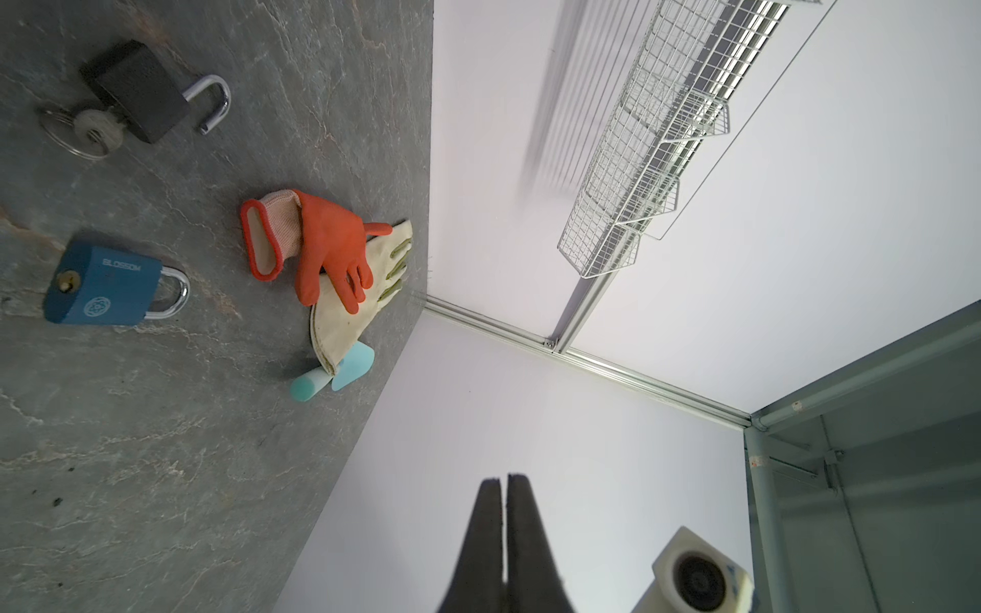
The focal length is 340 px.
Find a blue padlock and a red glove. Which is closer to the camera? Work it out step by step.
Blue padlock: pixel (103, 284), depth: about 17.0 cm
Red glove: pixel (335, 231), depth: about 32.5 cm
Comparison: 17.0 < 32.5
Closer to the camera: blue padlock
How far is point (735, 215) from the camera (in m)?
0.556
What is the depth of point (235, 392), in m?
0.306
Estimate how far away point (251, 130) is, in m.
0.239
